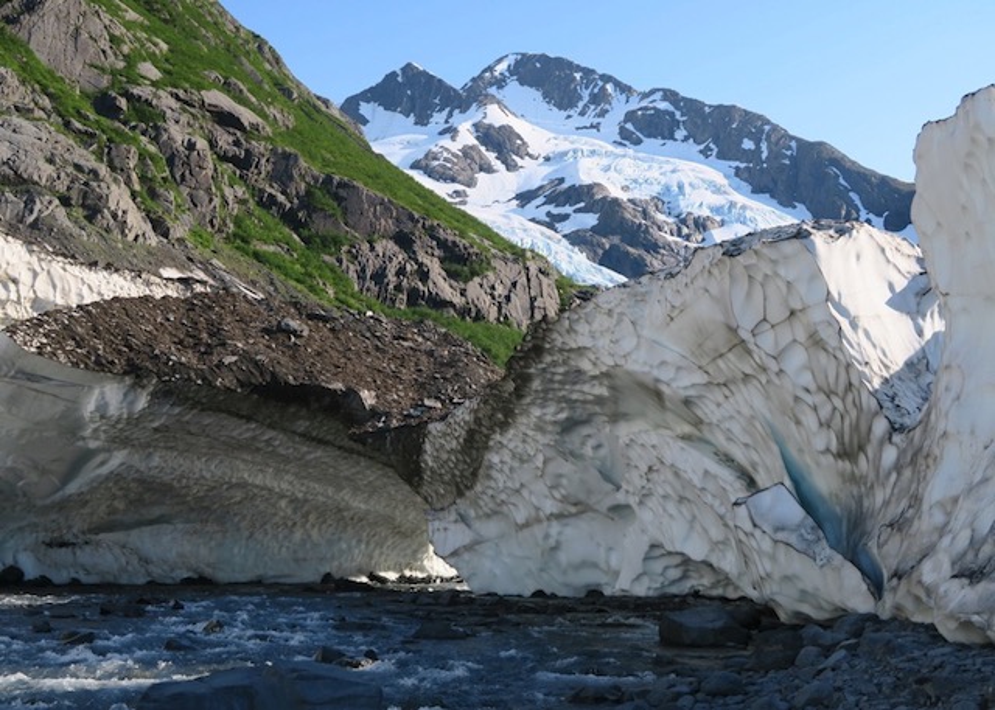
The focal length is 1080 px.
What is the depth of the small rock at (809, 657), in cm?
797.1
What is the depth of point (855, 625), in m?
8.289
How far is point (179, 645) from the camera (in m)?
10.426
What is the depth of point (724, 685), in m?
7.430
